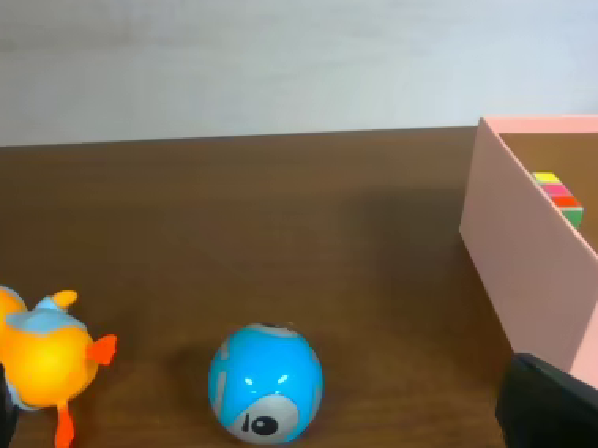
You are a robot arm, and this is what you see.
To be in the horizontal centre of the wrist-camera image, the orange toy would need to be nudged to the right.
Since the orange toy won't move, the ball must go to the left in the image to meet it.
